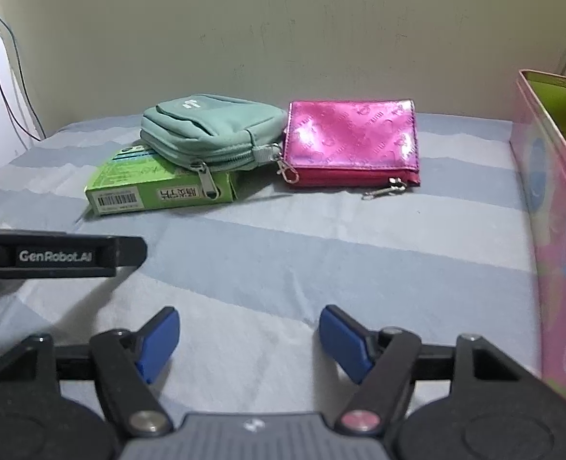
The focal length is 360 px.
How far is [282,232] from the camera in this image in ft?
0.695

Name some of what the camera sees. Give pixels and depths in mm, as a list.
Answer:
- glossy pink wallet (357, 143): 233 mm
- bed (293, 264): 188 mm

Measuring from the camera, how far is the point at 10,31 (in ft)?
1.563

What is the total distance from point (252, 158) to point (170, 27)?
0.298 metres

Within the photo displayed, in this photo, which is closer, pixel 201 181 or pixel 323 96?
pixel 201 181

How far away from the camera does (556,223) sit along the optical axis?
0.139m

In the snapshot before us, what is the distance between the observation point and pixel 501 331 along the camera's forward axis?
133 mm

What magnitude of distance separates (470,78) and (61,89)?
0.640m

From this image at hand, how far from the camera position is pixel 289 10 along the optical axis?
33.8cm

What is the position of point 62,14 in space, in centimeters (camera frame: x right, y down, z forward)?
(-35.0, -35.8, 42.7)

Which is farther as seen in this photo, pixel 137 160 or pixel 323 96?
pixel 323 96

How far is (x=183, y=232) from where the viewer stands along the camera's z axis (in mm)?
226

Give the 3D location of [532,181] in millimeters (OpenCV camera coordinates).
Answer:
(163, -32, 192)

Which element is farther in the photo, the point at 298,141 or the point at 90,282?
the point at 298,141

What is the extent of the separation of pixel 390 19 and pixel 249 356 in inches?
13.12

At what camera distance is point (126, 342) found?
3.59 inches

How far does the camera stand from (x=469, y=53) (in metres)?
0.293

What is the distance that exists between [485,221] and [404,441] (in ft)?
0.590
